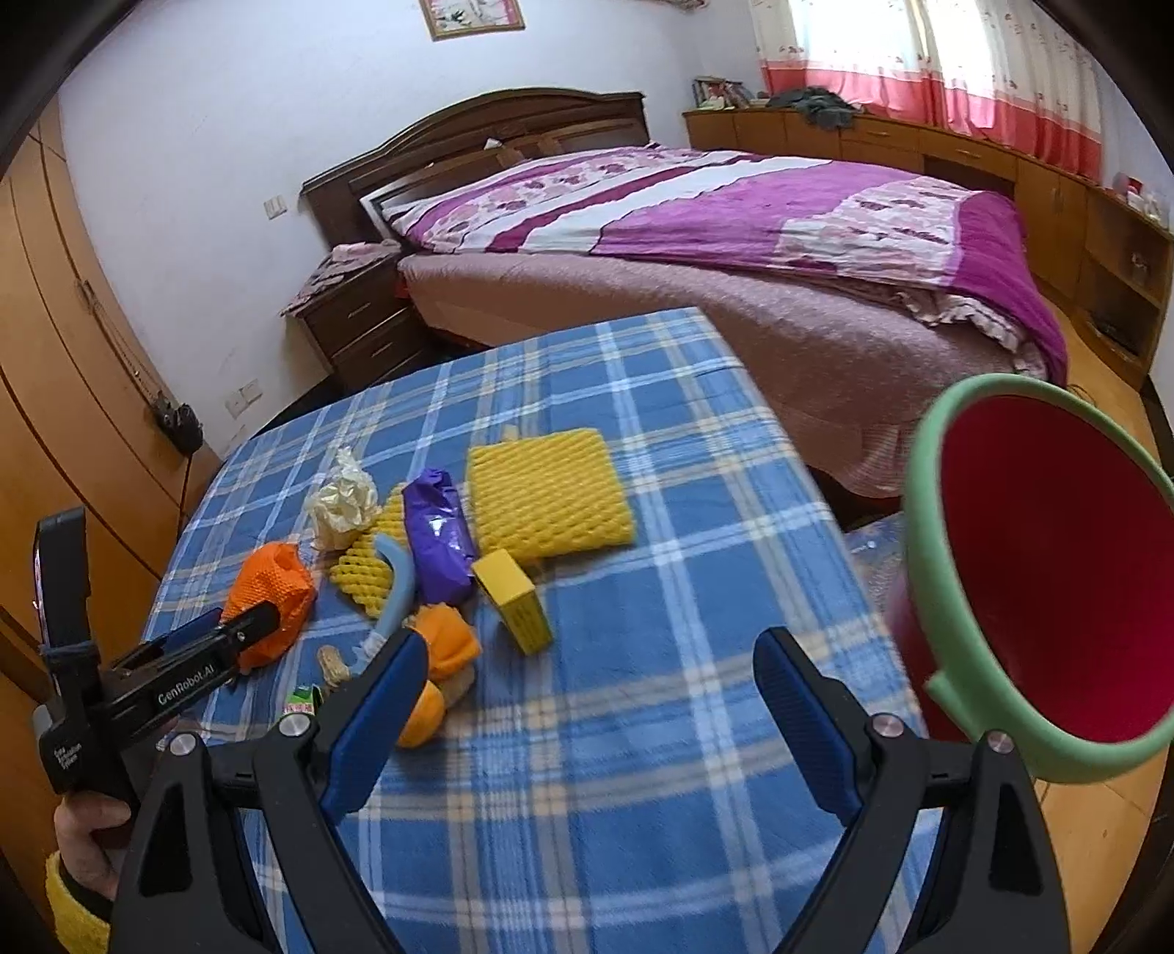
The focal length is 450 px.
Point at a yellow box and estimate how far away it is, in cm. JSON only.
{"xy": [513, 602], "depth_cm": 16.4}
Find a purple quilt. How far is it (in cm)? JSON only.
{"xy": [734, 213], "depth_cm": 69.0}
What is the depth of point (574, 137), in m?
1.829
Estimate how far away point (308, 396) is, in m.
1.689
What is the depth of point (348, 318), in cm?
139.1
